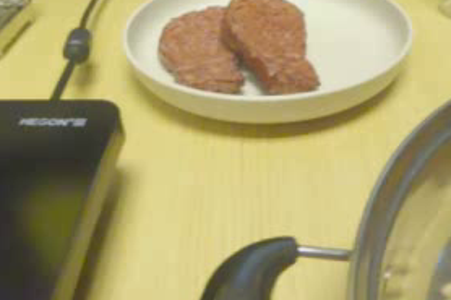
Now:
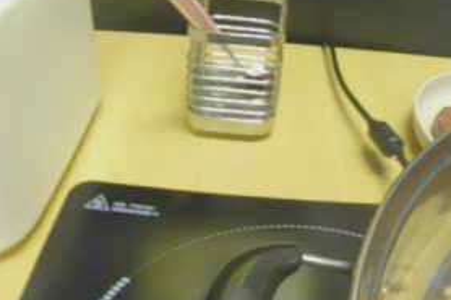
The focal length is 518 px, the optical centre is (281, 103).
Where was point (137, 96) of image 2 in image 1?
out of view
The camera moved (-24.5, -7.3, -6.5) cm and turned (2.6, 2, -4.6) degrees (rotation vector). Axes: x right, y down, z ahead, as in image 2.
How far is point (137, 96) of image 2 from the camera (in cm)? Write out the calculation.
Match in image 1: out of view, so can't triangulate
Depth: about 49.2 cm
